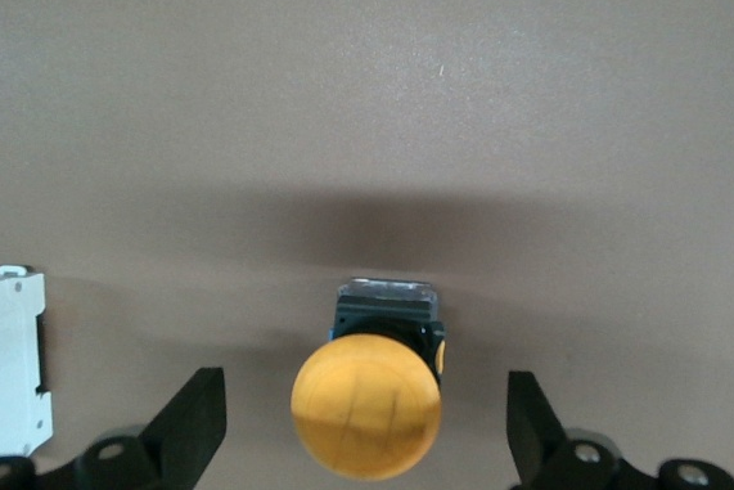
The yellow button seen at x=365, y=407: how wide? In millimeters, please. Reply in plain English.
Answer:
To grasp the yellow button seen at x=365, y=407, the gripper must open about 38 millimeters.
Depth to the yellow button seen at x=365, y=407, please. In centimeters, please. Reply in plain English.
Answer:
The yellow button seen at x=365, y=407 is at a depth of 12.5 centimeters.
